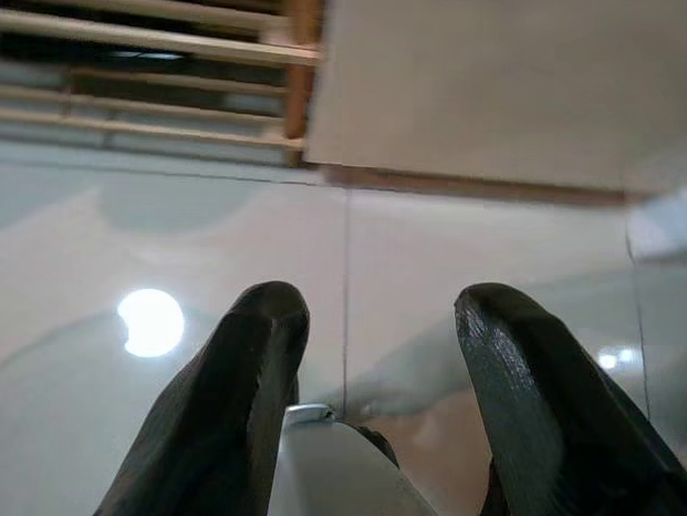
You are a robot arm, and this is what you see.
Input: Is the point at (668, 343) more than 0.3 metres from where the picture was taken? Answer yes or no.
Output: Yes
Input: what is distance between the point at (342, 230) and the point at (502, 300)
Round it.
Output: 0.59 metres
Input: What depth does the camera see the point at (557, 352) at? Round it.
Output: 0.07 metres
Input: Can you tell how far the point at (502, 300) is from the camera? Round it.
Output: 0.09 metres
Input: Which lies at a shorter distance from the camera: the point at (263, 290) or the point at (396, 287)?
Output: The point at (263, 290)
